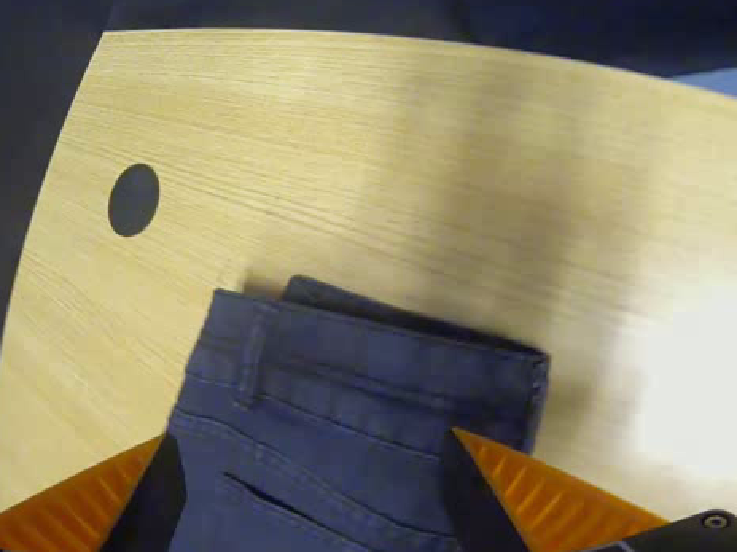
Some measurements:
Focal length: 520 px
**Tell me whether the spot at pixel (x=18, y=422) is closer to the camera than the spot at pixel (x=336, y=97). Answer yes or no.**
no

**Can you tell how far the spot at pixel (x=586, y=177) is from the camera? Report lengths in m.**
0.207

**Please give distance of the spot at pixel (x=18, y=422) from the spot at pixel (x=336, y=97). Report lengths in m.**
0.401

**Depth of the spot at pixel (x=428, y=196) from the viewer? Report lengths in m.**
0.234

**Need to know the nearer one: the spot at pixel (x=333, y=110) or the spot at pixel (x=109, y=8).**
spot at pixel (x=333, y=110)

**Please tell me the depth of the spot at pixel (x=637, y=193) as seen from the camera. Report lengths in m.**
0.198

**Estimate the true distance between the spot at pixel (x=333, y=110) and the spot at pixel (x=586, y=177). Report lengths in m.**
0.136

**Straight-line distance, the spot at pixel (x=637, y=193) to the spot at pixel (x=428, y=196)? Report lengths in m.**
0.097

